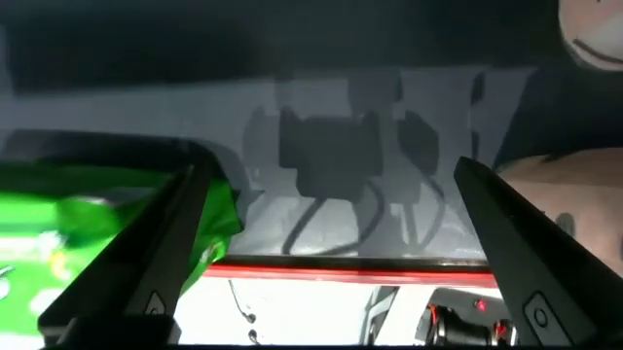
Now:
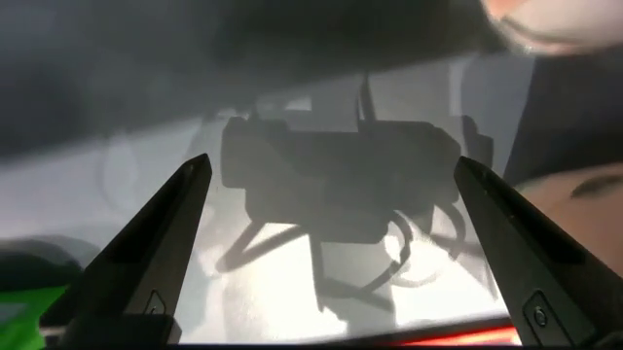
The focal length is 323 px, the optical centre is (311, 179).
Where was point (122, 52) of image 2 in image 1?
[296, 19]
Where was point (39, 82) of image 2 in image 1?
[231, 30]
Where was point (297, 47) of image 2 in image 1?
[424, 36]
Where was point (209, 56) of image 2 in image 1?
[359, 32]
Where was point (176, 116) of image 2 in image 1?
[325, 69]
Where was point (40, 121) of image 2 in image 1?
[224, 57]
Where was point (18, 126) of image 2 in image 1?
[207, 58]
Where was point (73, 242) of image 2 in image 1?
[224, 148]
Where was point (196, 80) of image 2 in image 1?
[345, 47]
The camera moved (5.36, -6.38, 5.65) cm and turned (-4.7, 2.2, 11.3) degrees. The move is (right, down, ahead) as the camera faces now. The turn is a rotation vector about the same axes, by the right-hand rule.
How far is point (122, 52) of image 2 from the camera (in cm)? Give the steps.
In image 1: (296, 19)
Lens distortion: small
Corrected for the turn = (296, 19) rotated by (4.7, -2.2, -11.3) degrees = (247, -8)
Disparity in x = 247 - 122 = 125 px
Pixels from centre = 247 - 311 = -64 px
Depth = (focal length * move right - pixels from centre * move ahead) / disparity = (323 * 5.36 - (-64) * 5.65) / 125 = (1731.28 - (-361.6)) / 125 = 2092.88 / 125 = 16.7 cm
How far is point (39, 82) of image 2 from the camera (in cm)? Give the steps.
In image 1: (231, 30)
Lens distortion: small
Corrected for the turn = (231, 30) rotated by (4.7, -2.2, -11.3) degrees = (182, 16)
Disparity in x = 182 - 39 = 143 px
Pixels from centre = 182 - 311 = -129 px
Depth = (focal length * move right - pixels from centre * move ahead) / disparity = (323 * 5.36 - (-129) * 5.65) / 143 = (1731.28 - (-728.85)) / 143 = 2460.13 / 143 = 17.2 cm
